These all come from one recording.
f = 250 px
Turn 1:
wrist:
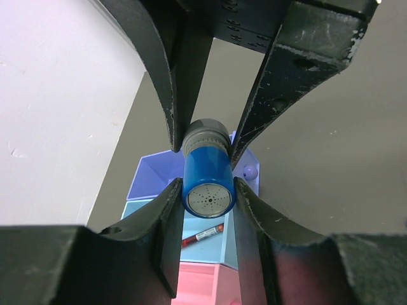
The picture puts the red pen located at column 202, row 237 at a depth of 32.6 cm.
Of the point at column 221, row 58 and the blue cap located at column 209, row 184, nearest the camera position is the blue cap located at column 209, row 184.
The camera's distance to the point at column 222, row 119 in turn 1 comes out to 44.3 cm.
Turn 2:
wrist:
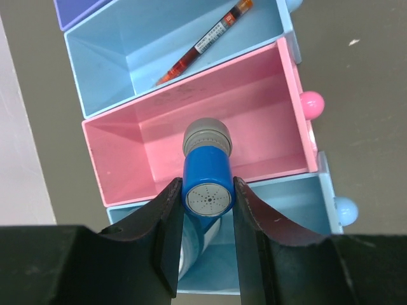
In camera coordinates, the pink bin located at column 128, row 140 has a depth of 24.6 cm.
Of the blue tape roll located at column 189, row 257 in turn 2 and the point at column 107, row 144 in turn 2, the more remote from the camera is the point at column 107, row 144 in turn 2.
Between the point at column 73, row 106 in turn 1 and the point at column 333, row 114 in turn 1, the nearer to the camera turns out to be the point at column 333, row 114 in turn 1.
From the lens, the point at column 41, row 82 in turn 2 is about 33.1 cm away.
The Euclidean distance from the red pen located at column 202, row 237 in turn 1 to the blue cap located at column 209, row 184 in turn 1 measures 23.0 cm.
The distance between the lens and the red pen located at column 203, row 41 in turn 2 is 21.5 cm.
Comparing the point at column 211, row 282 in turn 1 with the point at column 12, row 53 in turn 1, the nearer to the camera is the point at column 211, row 282 in turn 1.
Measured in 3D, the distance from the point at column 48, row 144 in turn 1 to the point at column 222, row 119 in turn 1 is 33.1 cm.
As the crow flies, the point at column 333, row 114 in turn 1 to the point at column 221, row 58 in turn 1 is 30.1 cm.
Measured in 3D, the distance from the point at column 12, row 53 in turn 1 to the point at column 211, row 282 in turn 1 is 50.6 cm.
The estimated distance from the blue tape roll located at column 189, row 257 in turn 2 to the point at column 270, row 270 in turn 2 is 13.6 cm.
